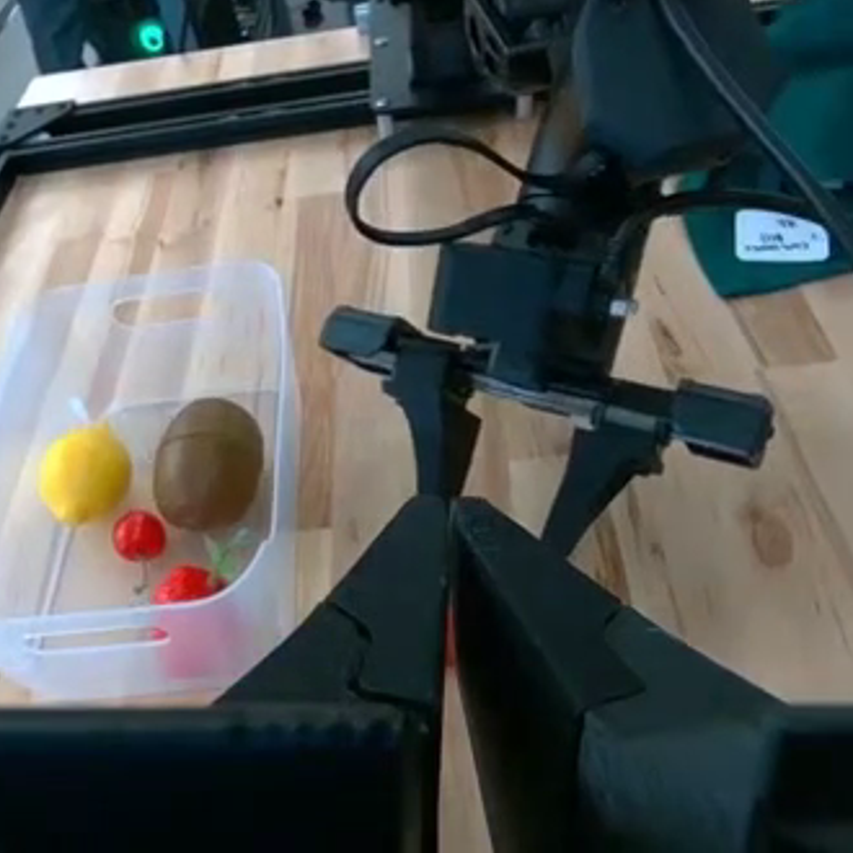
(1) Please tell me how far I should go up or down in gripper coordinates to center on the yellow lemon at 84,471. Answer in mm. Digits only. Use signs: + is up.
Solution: -125
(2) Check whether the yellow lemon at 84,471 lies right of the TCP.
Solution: No.
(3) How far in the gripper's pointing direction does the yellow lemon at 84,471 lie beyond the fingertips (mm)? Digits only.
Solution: 288
